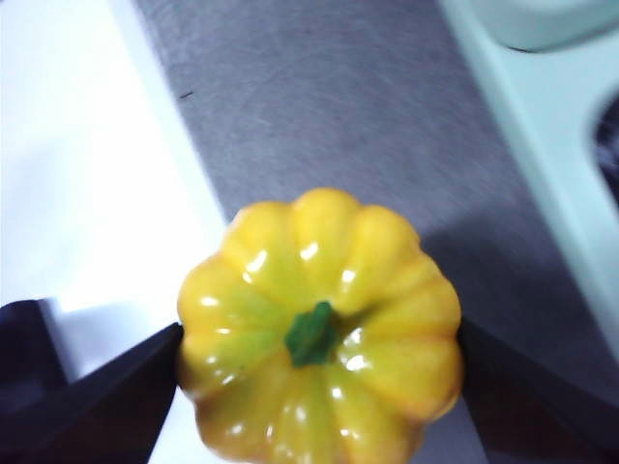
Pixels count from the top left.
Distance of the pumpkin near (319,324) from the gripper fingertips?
2.4cm

